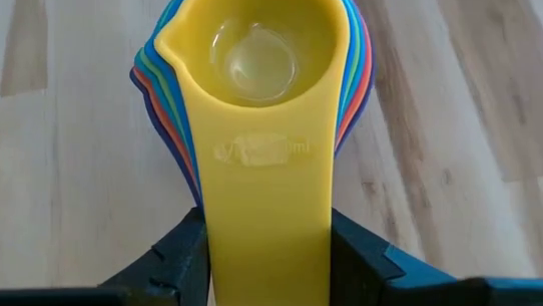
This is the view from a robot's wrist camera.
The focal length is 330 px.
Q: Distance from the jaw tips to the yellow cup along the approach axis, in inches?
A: 0.9
